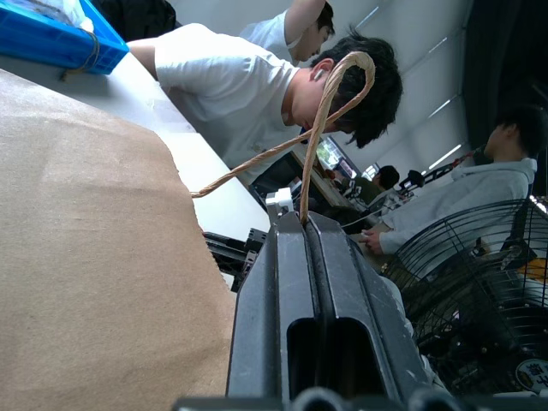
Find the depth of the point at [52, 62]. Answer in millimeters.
approximately 388 mm
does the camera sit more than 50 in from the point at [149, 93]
no
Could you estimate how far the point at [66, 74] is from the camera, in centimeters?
approximately 39.9 cm
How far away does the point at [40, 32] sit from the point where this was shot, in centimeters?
approximately 34.4 cm
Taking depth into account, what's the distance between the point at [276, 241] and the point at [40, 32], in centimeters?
approximately 40.8 cm
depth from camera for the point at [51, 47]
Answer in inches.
approximately 14.5 in
